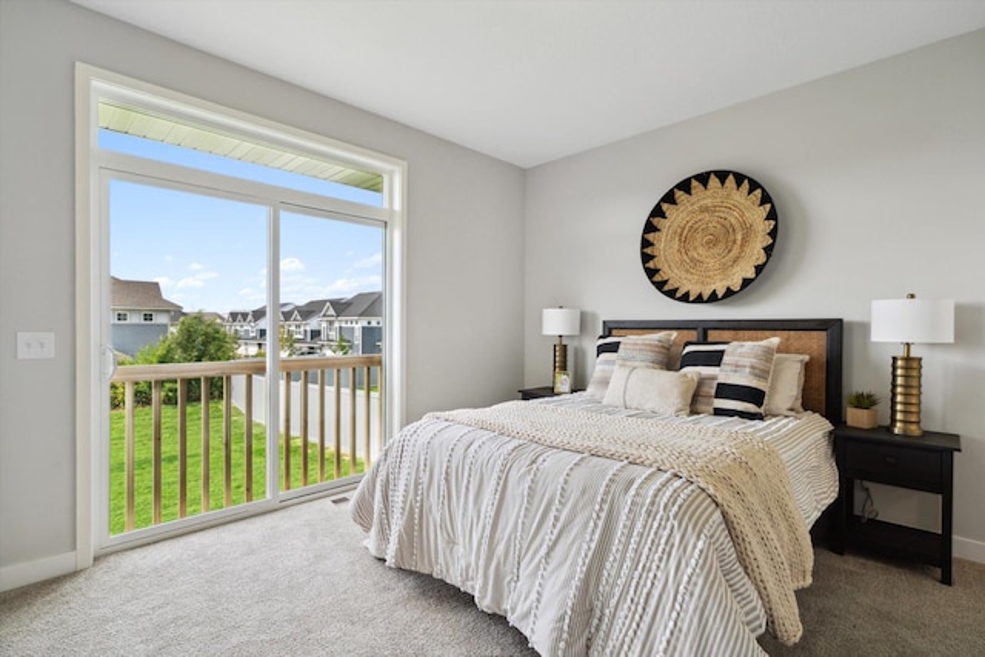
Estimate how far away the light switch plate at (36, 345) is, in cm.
222.3
